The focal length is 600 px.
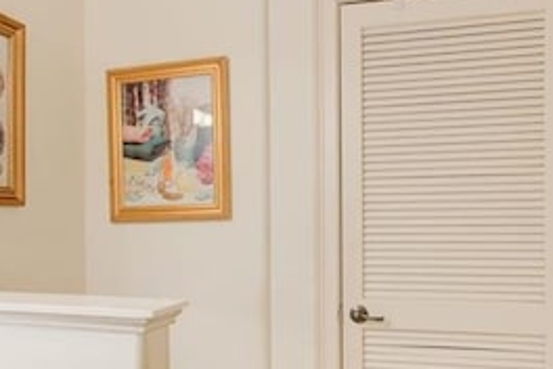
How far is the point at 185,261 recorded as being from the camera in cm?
230

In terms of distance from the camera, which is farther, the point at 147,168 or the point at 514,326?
the point at 147,168

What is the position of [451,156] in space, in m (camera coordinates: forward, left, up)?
(2.05, -0.59, 0.09)

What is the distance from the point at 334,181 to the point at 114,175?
0.90m

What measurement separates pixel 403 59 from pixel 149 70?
974 mm

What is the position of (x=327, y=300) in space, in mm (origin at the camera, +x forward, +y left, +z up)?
(2139, -184, -426)

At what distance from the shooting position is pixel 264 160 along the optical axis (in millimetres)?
2220

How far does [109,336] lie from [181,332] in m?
1.11

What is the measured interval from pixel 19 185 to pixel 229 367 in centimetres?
101

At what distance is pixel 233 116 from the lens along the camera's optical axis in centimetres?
226

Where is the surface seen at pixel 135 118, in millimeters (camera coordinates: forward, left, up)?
(2384, 566, 257)

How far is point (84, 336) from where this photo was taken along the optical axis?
123 centimetres

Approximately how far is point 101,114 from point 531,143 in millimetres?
1628

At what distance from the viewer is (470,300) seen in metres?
2.01

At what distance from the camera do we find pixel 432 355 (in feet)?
6.67

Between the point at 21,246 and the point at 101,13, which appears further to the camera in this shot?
the point at 101,13

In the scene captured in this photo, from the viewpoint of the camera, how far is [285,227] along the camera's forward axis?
2.19 metres

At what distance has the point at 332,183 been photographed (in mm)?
2149

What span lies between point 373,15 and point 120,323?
4.80 feet

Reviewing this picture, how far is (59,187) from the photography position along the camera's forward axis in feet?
7.52
